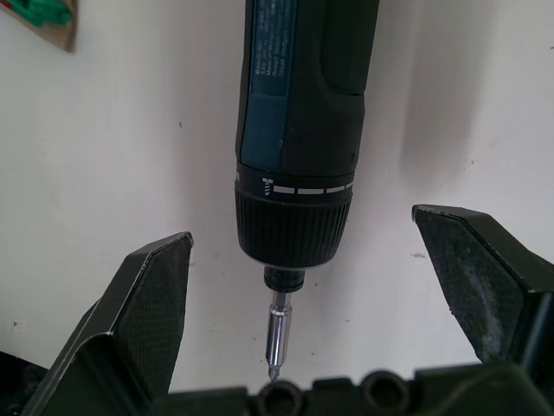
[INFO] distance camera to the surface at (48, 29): 15cm
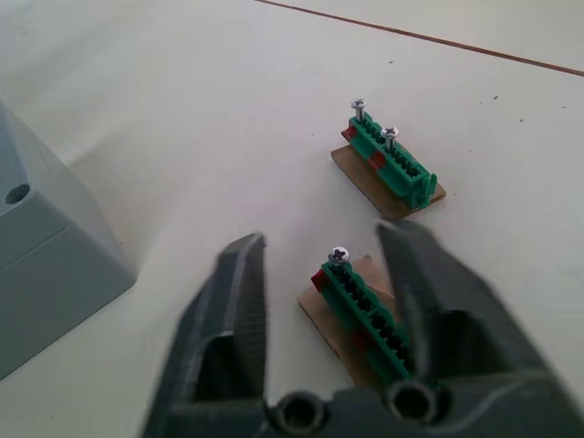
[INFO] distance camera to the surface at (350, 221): 14cm
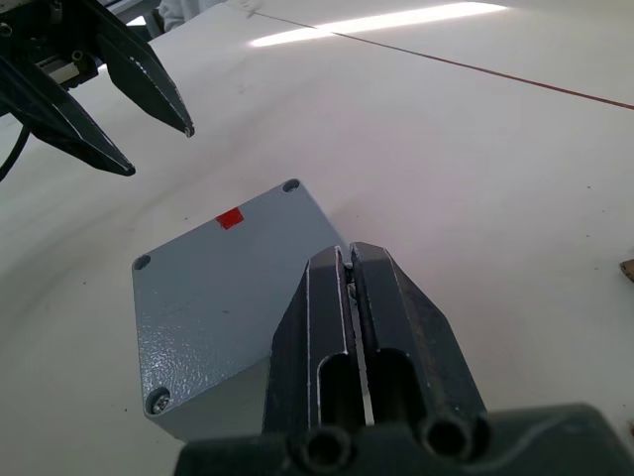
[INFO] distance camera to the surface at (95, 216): 27cm
